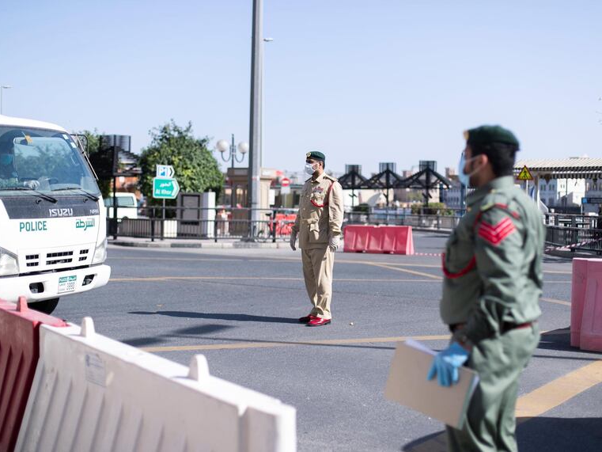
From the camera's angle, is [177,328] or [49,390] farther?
[177,328]

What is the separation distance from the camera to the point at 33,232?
29.2ft

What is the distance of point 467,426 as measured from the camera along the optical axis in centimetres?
339

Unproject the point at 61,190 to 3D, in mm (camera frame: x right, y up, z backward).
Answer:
(-2858, 425, -9482)

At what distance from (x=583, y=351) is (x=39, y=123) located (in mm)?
6977

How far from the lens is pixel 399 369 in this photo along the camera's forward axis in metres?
3.59

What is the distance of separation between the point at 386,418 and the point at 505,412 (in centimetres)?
245

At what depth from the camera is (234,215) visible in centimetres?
2918

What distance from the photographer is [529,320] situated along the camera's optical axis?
3.37m

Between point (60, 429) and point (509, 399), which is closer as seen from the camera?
point (509, 399)

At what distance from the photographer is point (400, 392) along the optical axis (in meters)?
3.57

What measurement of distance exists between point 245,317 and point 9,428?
5.57 m

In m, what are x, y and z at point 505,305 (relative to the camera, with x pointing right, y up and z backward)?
(0.84, -0.32, -3.27)

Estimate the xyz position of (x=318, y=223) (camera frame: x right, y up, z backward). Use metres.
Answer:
(0.21, 0.03, -9.45)

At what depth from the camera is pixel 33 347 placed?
184 inches

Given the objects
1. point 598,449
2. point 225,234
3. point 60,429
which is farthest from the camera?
point 225,234

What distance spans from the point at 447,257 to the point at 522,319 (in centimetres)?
43

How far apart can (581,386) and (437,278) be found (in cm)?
894

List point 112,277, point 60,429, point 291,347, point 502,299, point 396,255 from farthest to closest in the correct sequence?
point 396,255 > point 112,277 > point 291,347 > point 60,429 > point 502,299

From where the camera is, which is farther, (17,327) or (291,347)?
(291,347)

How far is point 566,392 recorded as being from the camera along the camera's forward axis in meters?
6.67

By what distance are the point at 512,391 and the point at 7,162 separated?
24.3ft

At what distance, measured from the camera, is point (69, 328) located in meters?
4.49
